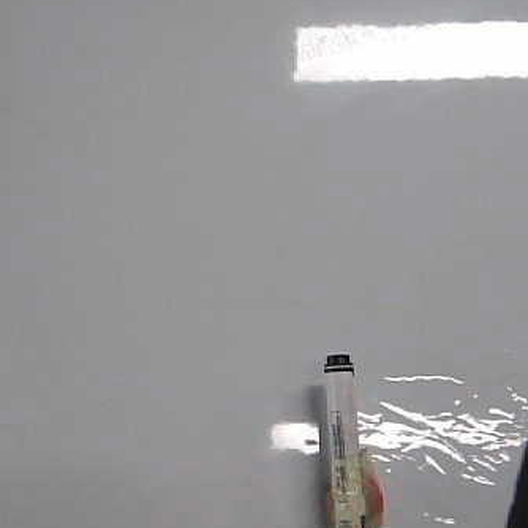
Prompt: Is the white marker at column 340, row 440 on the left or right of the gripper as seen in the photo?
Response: Right

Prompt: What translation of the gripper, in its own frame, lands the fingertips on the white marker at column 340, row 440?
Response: Right by 1.9 inches, down by 5.9 inches and forward by 9.5 inches

